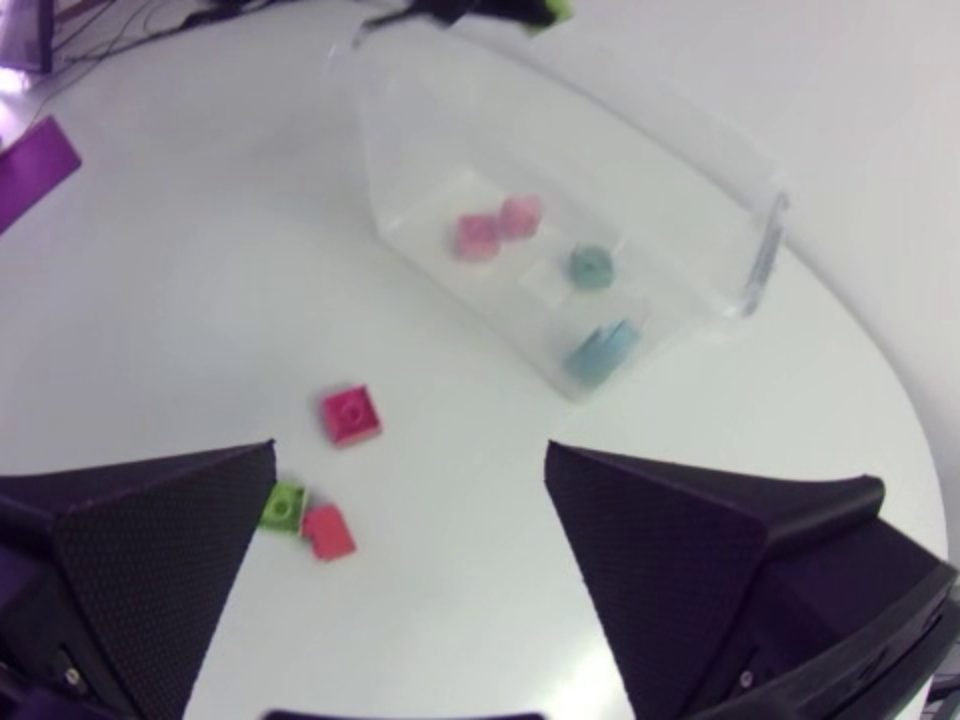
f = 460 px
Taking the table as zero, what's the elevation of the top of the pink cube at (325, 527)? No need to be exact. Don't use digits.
three centimetres
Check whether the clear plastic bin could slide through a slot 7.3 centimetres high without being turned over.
no
